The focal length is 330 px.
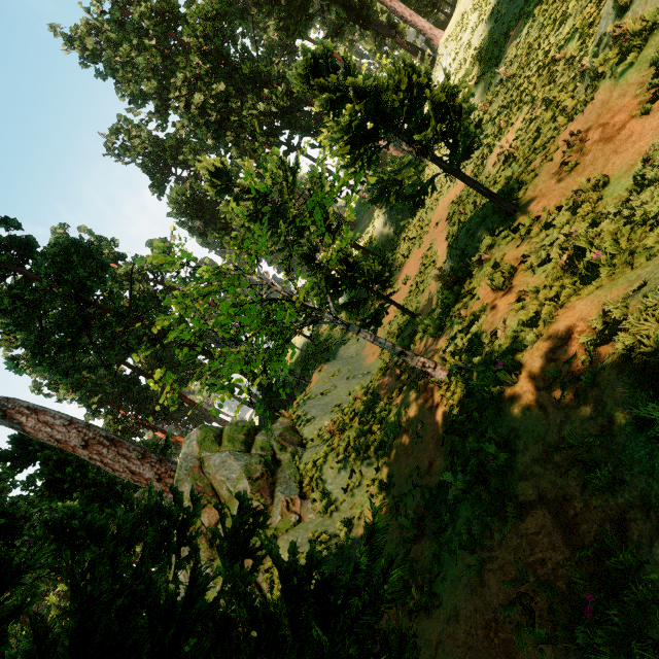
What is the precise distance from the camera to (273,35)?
47281mm

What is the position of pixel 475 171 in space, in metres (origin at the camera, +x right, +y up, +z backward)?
(7.34, 7.97, -16.61)

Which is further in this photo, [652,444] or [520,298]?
[520,298]

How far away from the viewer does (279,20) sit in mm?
36312

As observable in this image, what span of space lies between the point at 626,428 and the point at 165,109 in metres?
54.5

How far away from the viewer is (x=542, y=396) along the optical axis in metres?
4.63

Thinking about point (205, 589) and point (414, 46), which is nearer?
point (205, 589)

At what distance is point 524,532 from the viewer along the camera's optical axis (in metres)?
4.13

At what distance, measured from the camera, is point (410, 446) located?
8688 millimetres

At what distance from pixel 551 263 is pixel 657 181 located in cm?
175

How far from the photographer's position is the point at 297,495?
1037cm

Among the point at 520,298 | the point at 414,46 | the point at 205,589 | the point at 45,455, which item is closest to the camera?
the point at 205,589

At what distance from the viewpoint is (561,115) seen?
8828 millimetres

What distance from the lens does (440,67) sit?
28.9 meters

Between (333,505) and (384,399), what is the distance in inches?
150

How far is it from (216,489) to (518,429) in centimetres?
1050

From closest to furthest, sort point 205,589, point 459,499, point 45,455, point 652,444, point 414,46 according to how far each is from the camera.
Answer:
1. point 205,589
2. point 652,444
3. point 459,499
4. point 45,455
5. point 414,46

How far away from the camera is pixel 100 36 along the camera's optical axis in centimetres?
3834

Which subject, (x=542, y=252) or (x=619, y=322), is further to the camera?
(x=542, y=252)

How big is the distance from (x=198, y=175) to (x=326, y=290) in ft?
152

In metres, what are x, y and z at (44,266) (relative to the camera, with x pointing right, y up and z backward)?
(-17.31, 3.85, -20.03)

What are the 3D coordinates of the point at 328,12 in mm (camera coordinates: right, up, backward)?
(-49, 30224, -31453)

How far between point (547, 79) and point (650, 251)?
35.2ft
